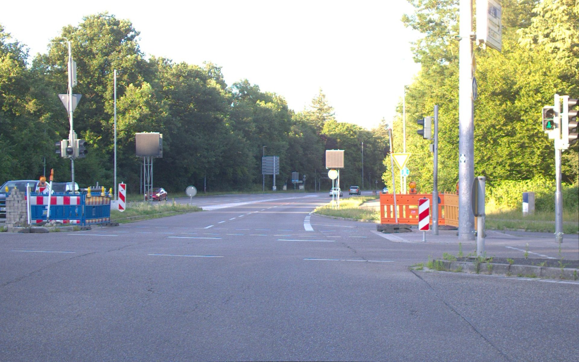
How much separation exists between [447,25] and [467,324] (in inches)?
2499

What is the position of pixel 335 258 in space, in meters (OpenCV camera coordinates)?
(0.84, 1.42, 18.08)

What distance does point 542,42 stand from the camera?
56.2 metres

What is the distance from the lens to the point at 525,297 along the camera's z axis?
478 inches

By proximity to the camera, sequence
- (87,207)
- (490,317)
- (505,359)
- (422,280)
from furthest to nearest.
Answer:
1. (87,207)
2. (422,280)
3. (490,317)
4. (505,359)

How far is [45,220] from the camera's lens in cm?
3094

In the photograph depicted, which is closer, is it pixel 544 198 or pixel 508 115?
pixel 544 198

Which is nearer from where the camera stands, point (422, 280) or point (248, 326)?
point (248, 326)

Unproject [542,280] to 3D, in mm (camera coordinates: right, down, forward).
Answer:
(3485, 1404, 14146)

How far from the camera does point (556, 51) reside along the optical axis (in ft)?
177

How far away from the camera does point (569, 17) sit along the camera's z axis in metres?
56.8

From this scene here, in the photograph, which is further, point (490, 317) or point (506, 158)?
point (506, 158)

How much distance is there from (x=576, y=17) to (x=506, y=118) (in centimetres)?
897

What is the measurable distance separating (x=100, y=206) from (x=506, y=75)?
27.2 meters

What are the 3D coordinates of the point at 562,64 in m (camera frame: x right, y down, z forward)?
(14.31, -5.83, 53.82)

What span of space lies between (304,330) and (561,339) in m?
2.30

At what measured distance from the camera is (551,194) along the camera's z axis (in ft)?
146

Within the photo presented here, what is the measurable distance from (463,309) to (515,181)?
3948 centimetres

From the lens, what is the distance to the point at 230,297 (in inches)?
472

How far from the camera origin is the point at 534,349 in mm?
8624

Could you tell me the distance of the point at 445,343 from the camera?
348 inches

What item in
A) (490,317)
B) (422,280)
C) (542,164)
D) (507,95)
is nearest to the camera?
(490,317)

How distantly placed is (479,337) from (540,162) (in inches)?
1680
